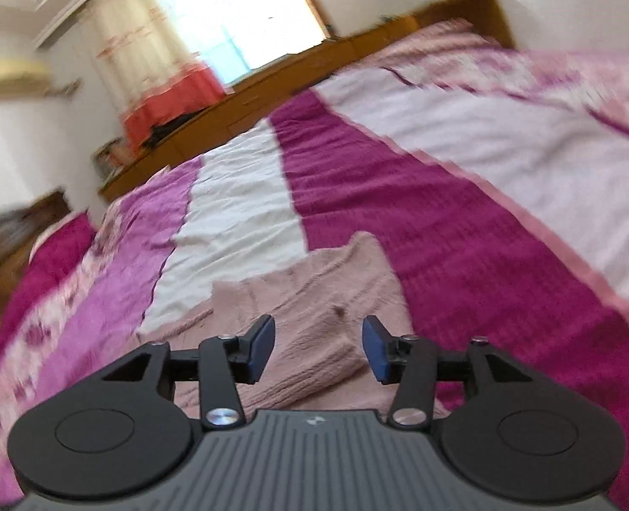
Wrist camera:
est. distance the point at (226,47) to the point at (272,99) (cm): 88.3
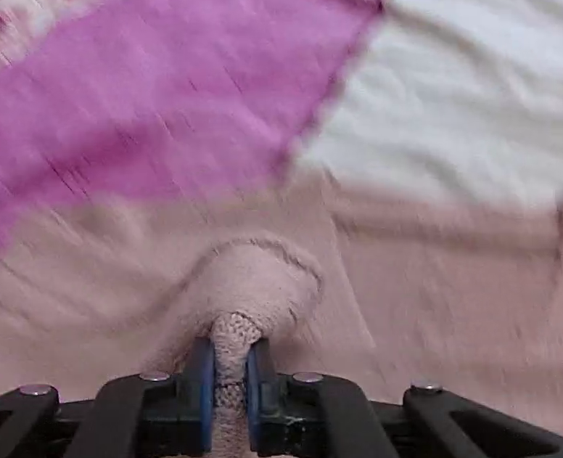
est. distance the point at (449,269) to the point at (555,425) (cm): 10.0
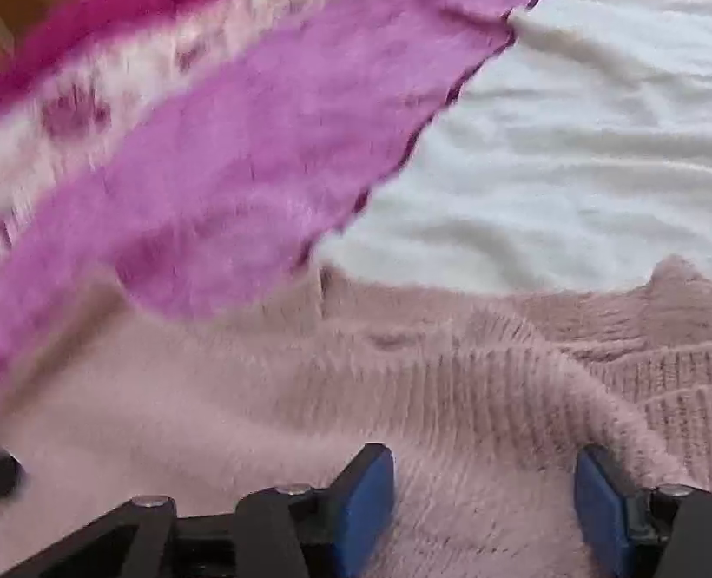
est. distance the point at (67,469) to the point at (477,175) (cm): 23.4
